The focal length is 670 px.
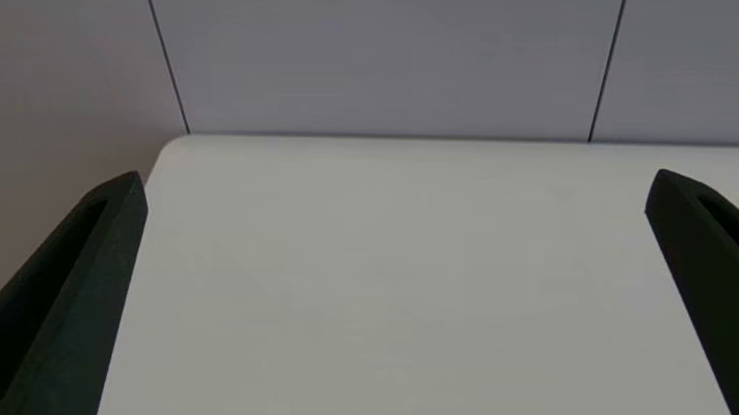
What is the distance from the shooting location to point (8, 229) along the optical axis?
33.10 inches

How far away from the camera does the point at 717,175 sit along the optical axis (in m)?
0.620

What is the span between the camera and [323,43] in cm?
61.3

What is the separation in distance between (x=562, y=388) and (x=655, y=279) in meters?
0.133

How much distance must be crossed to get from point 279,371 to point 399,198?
20.5 cm

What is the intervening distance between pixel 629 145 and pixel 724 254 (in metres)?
0.595

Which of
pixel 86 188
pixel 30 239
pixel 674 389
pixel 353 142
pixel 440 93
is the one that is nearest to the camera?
pixel 674 389

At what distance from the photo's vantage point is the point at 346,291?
0.548 metres

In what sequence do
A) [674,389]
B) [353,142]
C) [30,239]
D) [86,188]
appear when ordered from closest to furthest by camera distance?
[674,389] < [353,142] < [86,188] < [30,239]

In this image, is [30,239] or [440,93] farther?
[30,239]

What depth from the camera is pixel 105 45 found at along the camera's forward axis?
635 mm

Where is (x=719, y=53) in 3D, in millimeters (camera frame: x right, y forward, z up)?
(301, 584, 133)

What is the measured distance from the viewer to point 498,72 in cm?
61.7

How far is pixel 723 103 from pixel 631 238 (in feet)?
0.544

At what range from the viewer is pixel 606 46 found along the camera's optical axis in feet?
1.931

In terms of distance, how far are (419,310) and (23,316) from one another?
0.455 meters

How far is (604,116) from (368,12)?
244mm

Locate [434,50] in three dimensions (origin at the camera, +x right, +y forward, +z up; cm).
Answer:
(5.8, 60.8, 14.2)

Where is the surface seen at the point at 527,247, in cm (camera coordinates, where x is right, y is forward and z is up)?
(13.3, 57.1, -3.4)

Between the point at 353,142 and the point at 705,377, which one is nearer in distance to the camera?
the point at 705,377

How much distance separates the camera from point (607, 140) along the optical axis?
659 millimetres

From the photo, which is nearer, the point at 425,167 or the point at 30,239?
the point at 425,167

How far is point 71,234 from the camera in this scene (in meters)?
0.100
